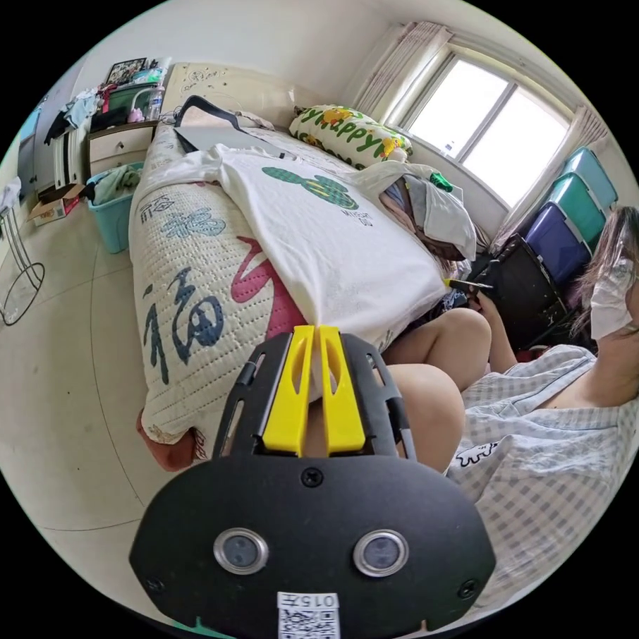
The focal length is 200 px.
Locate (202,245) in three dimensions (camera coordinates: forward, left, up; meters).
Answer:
(0.197, 0.134, 0.086)

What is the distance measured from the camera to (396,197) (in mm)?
640

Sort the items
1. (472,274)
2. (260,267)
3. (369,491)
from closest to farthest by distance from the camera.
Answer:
(369,491)
(260,267)
(472,274)

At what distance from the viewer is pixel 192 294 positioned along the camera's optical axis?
0.16 metres

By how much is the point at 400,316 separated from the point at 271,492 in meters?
0.28

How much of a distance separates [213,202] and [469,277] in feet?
4.50

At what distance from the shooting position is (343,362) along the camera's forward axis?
9.3cm

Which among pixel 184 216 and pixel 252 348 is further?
pixel 184 216

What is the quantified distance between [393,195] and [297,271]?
2.231 ft

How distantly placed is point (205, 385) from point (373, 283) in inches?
9.43

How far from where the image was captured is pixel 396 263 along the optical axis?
0.35 meters

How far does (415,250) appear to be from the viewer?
466 millimetres

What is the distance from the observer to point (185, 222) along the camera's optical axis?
8.30 inches

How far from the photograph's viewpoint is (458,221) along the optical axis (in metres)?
0.56

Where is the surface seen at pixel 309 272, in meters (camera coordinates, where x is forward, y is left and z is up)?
(0.217, 0.011, 0.052)

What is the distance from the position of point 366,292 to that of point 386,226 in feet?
1.07

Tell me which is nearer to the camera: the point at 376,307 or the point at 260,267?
the point at 260,267

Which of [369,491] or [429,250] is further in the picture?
[429,250]

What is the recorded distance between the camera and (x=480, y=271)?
40.13 inches

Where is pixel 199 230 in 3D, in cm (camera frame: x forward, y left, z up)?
(20.9, 15.0, 11.2)

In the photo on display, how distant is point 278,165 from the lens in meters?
0.48

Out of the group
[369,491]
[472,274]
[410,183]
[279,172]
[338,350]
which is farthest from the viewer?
[472,274]

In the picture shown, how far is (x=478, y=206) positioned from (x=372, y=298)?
181.2 centimetres
